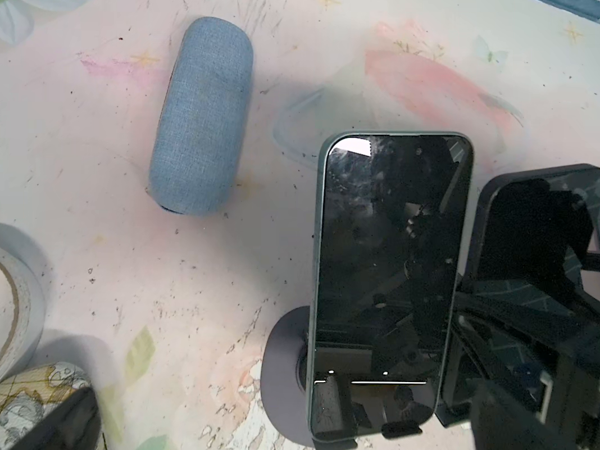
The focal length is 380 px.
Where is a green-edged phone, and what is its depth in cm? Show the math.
Pixel: (389, 269)
Edges: (370, 435), (399, 132)
Apparent size = √((399 - 370)² + (435 - 132)²) = 304 px
Actual size ≈ 14.3 cm
Depth = focal length · actual size / apparent size = 380 · 14.3 / 304 = 17.9 cm
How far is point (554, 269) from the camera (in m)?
0.202
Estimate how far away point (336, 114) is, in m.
0.349
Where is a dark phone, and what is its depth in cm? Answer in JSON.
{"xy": [540, 223], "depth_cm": 19.3}
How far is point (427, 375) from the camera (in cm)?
19.2
